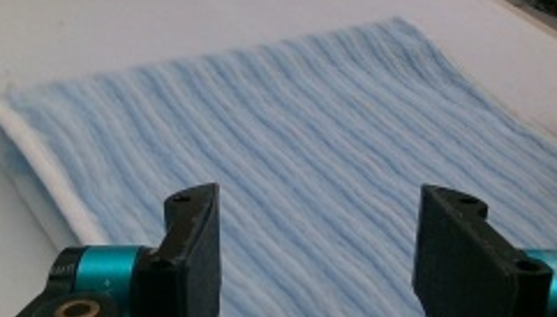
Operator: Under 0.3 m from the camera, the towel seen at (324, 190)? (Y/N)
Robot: Y.
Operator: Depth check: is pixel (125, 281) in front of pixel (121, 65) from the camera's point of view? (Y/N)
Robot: Y.
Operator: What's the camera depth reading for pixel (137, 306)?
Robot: 0.074 m.
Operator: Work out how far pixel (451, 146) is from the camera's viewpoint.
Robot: 0.280 m.
